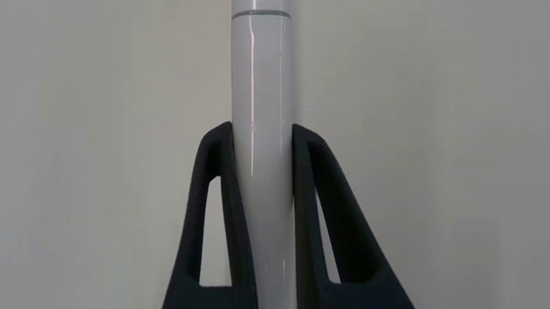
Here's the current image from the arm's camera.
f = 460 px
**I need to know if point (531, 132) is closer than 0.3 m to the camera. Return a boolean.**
true

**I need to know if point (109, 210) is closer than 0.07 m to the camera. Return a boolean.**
false

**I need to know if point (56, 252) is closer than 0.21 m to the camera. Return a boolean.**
true

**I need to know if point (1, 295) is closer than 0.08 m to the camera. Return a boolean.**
false

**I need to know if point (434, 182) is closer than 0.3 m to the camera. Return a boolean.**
true

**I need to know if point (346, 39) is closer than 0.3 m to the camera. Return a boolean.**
true

